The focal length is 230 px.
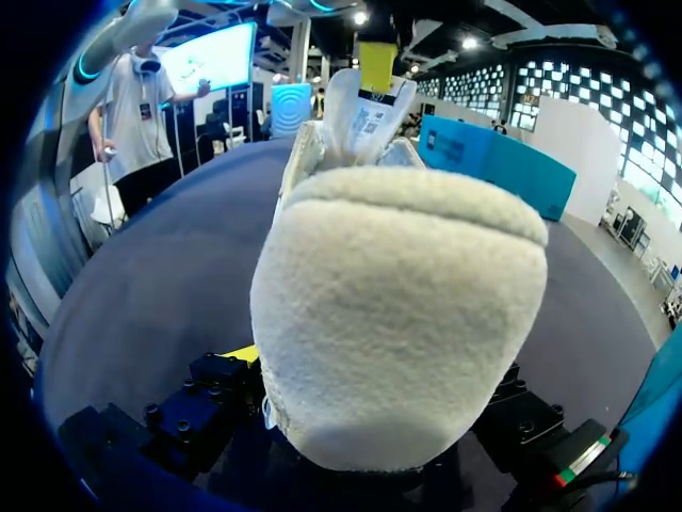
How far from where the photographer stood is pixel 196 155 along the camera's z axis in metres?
2.245

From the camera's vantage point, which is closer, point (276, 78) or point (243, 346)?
point (243, 346)

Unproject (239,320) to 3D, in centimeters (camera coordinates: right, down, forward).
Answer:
(-8.2, 4.1, 13.9)

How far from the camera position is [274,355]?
0.050m

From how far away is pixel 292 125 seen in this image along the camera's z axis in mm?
2595

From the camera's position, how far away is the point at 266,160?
0.480 metres

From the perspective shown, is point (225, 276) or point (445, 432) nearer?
point (445, 432)

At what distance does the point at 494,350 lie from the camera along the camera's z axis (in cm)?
4.0

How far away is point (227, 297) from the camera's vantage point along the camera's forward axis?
154mm

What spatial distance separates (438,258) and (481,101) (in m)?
7.123

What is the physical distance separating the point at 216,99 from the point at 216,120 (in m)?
1.039

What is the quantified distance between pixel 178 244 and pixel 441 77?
23.883ft

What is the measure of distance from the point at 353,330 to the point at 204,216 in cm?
30.5

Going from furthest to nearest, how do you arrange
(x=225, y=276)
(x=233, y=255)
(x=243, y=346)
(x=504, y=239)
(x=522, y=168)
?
1. (x=522, y=168)
2. (x=233, y=255)
3. (x=225, y=276)
4. (x=243, y=346)
5. (x=504, y=239)

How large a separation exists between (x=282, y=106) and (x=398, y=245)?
327.9 cm

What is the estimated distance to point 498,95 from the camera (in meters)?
3.915

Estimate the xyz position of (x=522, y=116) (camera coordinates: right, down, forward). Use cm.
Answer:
(434.1, -378.4, 368.3)

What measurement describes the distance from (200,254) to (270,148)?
0.562 meters

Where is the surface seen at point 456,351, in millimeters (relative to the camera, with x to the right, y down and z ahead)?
(21, 19, 41)

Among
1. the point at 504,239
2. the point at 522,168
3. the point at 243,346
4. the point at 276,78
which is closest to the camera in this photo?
the point at 504,239

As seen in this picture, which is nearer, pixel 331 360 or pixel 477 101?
pixel 331 360

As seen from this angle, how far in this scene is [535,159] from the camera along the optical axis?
0.957ft

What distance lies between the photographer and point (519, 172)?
31.2 centimetres
